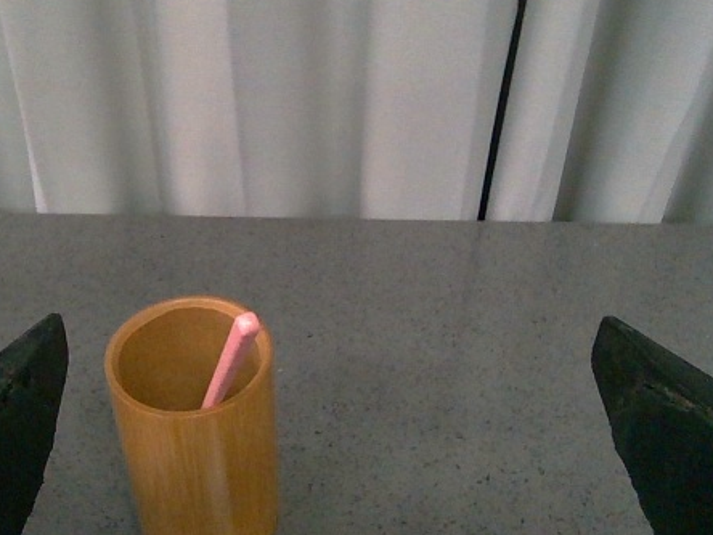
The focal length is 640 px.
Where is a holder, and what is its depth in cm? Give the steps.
Location: (193, 473)
Edge pixels: (118, 435), (274, 429)
Size in the image = sqrt((274 - 118)^2 + (435 - 429)^2) = 156 px
Actual size: about 7.3 cm
Depth = focal length * actual size / size in the image = 640 * 7.3 / 156 = 29.9 cm
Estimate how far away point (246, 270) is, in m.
0.569
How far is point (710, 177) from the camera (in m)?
0.635
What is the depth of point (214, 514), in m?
0.304
